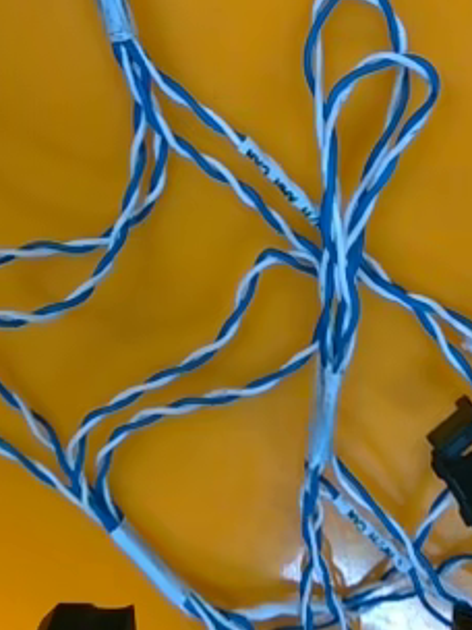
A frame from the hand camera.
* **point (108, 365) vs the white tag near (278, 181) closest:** The white tag near (278, 181)
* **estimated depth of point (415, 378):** 5.6 inches
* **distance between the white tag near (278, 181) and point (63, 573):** 3.7 inches
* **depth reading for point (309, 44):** 4.6 inches
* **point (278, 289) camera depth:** 5.4 inches
